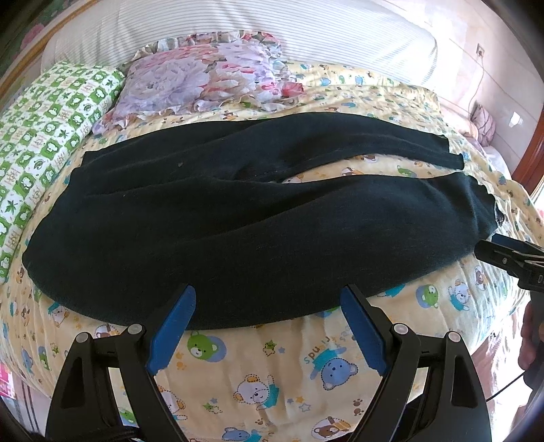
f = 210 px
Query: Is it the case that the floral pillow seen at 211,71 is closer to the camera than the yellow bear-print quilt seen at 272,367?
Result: No.
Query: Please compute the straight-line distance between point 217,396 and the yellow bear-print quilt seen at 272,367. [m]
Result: 0.047
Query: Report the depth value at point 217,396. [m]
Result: 0.110
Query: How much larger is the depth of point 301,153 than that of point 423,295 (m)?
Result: 0.106
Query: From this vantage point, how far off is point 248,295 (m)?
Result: 0.146
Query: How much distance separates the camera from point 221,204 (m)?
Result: 0.192
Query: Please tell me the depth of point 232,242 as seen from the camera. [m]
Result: 0.166
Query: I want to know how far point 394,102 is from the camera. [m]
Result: 0.412
